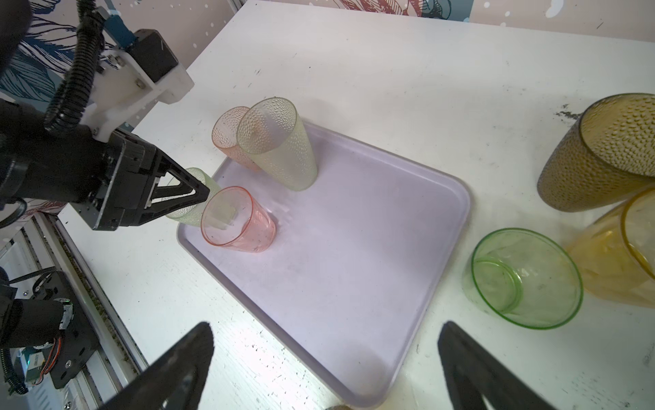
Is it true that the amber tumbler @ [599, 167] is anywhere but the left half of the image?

Yes.

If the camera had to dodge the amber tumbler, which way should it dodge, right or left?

Left.

